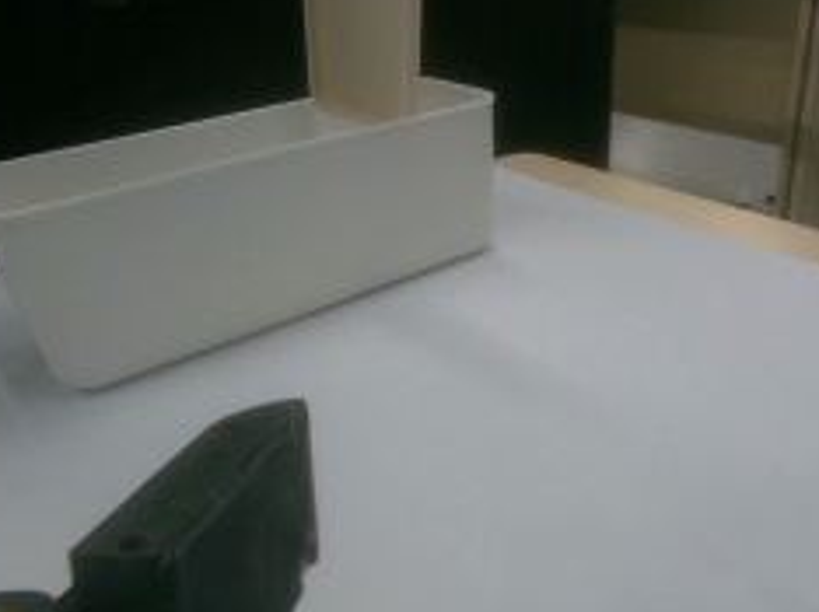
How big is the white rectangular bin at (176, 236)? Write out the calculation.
True size ≈ 25.3 cm
Edge pixels: (7, 282), (487, 184)
Size in pixels = √((487 − 7)² + (282 − 184)²) = 490 px
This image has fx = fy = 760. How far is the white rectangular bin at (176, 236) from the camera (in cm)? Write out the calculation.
Depth = focal length × true size ÷ size in pixels = 760 × 25.3 ÷ 490 = 39.2 cm
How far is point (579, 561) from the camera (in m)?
0.263
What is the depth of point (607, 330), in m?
0.399
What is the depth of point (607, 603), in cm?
24.7
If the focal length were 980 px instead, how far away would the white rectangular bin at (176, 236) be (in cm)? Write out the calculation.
Depth = focal length × true size ÷ size in pixels = 980 × 25.3 ÷ 490 = 50.6 cm
